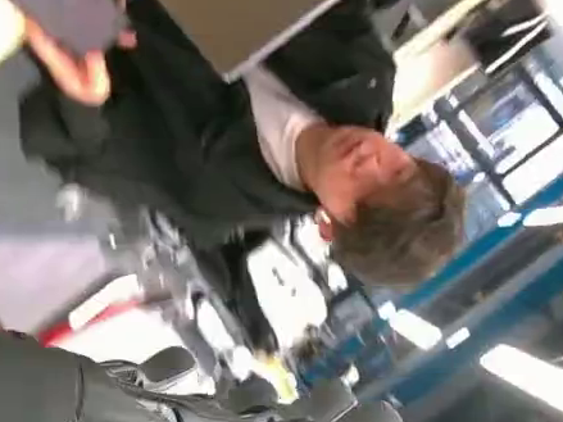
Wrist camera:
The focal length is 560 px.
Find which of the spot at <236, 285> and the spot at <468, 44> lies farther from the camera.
the spot at <468, 44>
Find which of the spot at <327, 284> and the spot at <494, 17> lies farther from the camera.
the spot at <494, 17>
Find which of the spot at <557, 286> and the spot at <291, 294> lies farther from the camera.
the spot at <557, 286>
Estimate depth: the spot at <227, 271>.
about 6.8 ft
